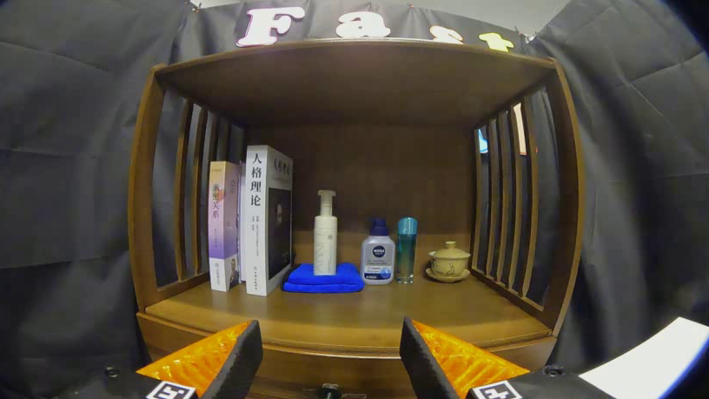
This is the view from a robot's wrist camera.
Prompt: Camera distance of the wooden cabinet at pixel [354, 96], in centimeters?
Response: approximately 45.7 centimeters

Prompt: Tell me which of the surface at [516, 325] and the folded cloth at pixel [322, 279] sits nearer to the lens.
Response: the surface at [516, 325]

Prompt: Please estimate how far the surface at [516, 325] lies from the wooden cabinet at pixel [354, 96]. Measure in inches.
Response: approximately 18.5 inches

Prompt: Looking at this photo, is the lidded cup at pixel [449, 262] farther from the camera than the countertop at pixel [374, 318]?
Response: yes

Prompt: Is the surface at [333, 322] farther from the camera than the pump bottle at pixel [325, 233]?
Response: no

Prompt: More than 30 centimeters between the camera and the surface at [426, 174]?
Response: yes

